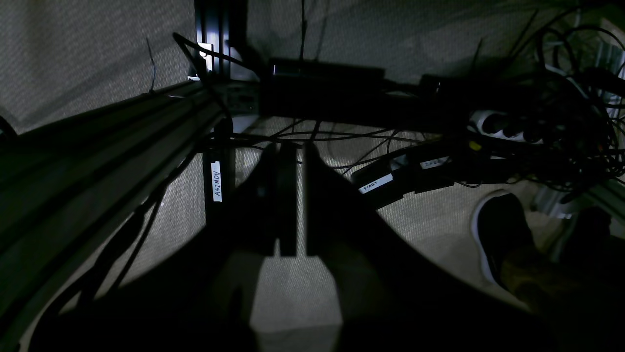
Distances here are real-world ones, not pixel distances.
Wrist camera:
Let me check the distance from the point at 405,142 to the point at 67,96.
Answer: 24.7 inches
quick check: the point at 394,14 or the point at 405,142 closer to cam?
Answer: The point at 394,14 is closest.
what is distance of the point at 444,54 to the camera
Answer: About 19.2 inches.
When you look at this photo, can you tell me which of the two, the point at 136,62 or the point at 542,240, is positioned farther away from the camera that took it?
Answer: The point at 542,240 is more distant.
